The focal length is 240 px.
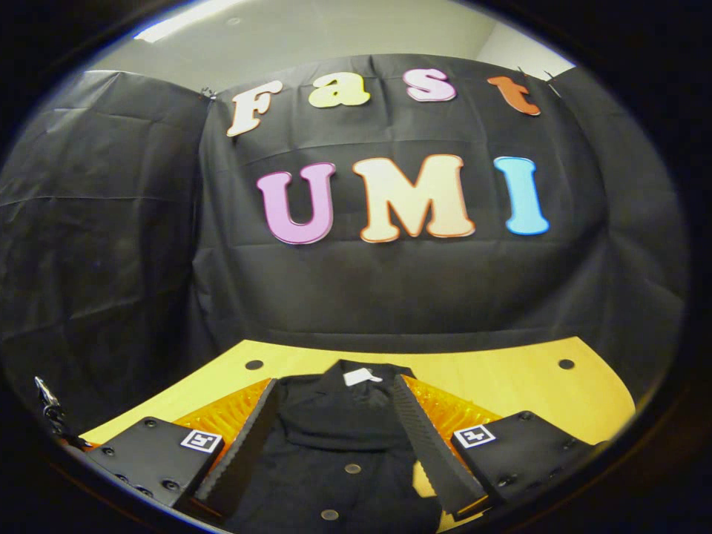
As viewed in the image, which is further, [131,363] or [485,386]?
[131,363]

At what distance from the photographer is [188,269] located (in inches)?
31.57

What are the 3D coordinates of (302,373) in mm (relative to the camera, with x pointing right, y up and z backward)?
(-116, -267, -487)

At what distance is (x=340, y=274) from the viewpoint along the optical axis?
772 millimetres

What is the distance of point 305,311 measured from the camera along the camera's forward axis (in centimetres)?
80.7

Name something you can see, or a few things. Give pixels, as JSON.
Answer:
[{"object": "black cloth wall", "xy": [97, 244]}]

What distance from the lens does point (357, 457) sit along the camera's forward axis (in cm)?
21.1

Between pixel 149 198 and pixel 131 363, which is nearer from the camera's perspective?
pixel 131 363

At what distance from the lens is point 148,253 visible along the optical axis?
1.985 ft

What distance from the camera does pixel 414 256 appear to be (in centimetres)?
72.2

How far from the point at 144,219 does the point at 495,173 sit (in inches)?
45.83

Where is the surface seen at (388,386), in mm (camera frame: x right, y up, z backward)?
(68, -252, -412)

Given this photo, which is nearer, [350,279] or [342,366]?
[342,366]

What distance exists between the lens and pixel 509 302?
677 mm

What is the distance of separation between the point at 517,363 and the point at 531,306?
32.7 cm

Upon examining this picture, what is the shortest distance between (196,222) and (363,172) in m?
0.68

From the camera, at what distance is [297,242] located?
0.79 meters

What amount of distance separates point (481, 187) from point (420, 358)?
1.956ft
